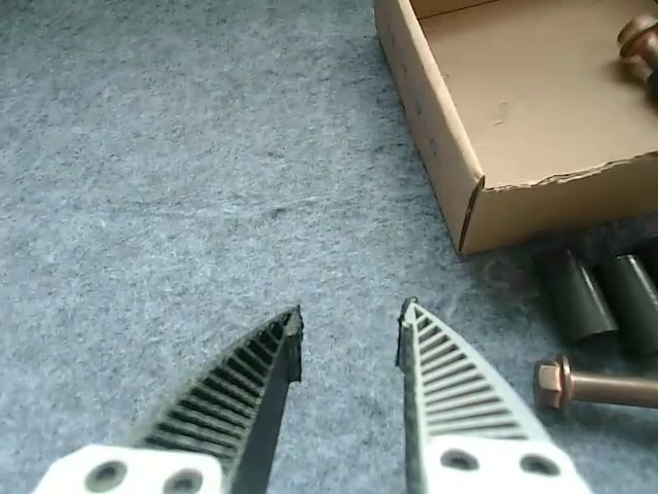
Measured from the camera, is the point at (202, 461) farther than the sleeves at pixel (576, 296)? Reply YES or NO.
NO
camera to the loose bolt at pixel (596, 386) distance pls
about 15.2cm
Need depth of the point at (255, 469) from the camera.
about 8.8cm
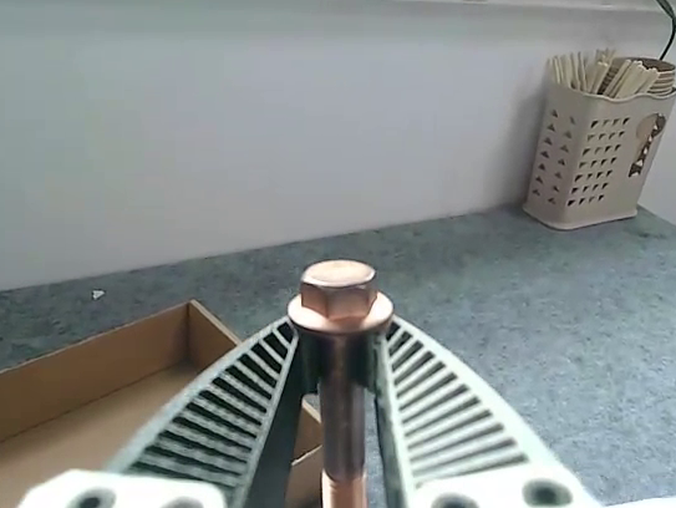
Measured from the camera, is the bolt at pixel (340, 295) farther than the point at (518, 350)? Reply YES or NO.
NO
camera to the point at (611, 472) distance pls
about 35.8cm
Need depth of the point at (341, 411) from the camera.
about 12.4cm
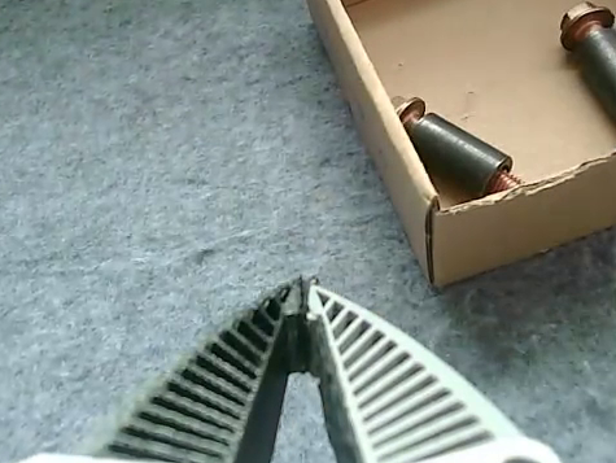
Measured from the camera, is the open brown cardboard box at pixel (573, 213) farther than the point at (374, 344)? Reply YES or NO.
YES
camera to the point at (454, 414) distance pls
about 8.9cm
Need depth of the point at (527, 51) from the camera.
about 23.6cm
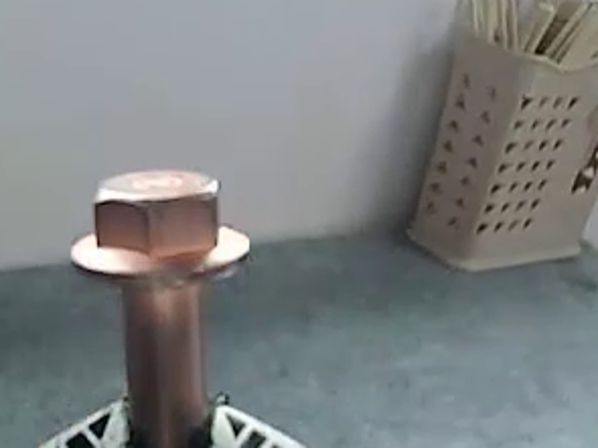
Measured from the camera, is the bolt at pixel (157, 315) farther than the point at (301, 315)? Reply YES or NO.
NO
camera to the point at (82, 169) distance pls
about 54.8cm
Need depth of the point at (534, 142) from the camera.
about 70.0cm
